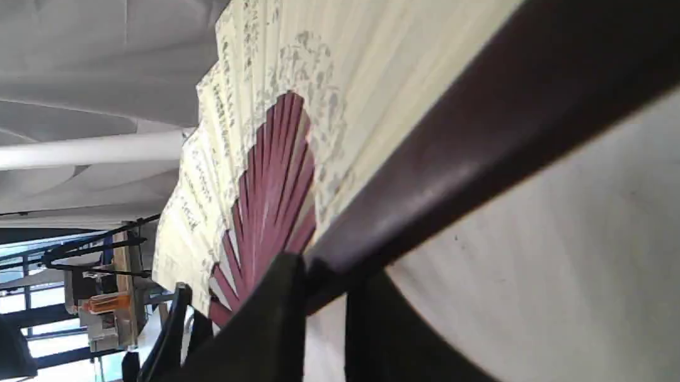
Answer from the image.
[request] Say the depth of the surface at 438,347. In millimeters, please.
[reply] 80 mm from the camera.
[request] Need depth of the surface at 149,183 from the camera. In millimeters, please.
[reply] I'd estimate 2663 mm.
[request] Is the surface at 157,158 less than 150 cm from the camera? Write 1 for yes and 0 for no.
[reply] 1
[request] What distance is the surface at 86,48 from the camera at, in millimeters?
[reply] 1638 mm.
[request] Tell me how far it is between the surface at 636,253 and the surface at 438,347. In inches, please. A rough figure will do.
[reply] About 5 in.
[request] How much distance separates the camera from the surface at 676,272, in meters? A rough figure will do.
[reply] 0.17 m from the camera.
